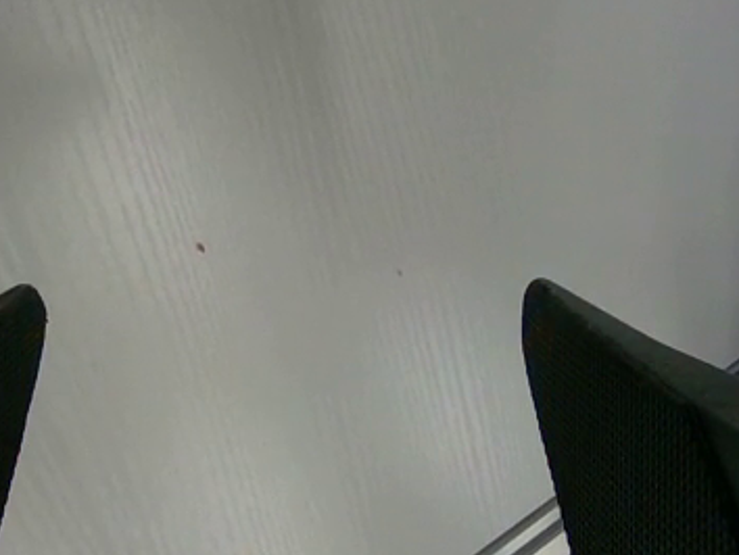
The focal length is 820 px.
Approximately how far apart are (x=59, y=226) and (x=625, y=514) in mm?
169

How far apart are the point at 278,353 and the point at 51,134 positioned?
11.2 centimetres

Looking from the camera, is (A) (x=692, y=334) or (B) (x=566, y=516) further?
(A) (x=692, y=334)

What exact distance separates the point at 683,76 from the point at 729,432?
31.0 centimetres

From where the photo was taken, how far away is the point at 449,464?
361mm

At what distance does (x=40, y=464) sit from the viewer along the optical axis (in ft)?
0.808

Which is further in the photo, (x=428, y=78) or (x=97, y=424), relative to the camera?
(x=428, y=78)

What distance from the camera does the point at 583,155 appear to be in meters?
0.341

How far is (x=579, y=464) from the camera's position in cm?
12.6

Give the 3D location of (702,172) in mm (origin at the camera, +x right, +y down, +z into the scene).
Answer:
(154, -50, 394)

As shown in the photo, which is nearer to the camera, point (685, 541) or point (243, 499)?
point (685, 541)

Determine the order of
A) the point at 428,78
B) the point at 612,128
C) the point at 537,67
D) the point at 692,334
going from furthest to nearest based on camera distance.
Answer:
1. the point at 692,334
2. the point at 612,128
3. the point at 537,67
4. the point at 428,78

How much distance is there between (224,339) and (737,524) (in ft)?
0.666

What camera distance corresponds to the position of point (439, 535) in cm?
37.3

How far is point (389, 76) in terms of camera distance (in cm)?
27.0

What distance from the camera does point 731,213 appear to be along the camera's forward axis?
16.54 inches

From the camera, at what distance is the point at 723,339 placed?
0.457 meters

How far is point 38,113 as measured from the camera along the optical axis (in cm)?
20.7

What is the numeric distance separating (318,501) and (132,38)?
0.626ft

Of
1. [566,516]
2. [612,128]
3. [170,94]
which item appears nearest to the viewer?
[566,516]

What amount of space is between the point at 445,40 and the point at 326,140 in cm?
5.6

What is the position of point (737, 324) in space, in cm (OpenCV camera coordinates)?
(19.5, 2.4, 46.1)

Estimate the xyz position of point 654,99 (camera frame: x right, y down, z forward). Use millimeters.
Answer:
(120, -76, 355)
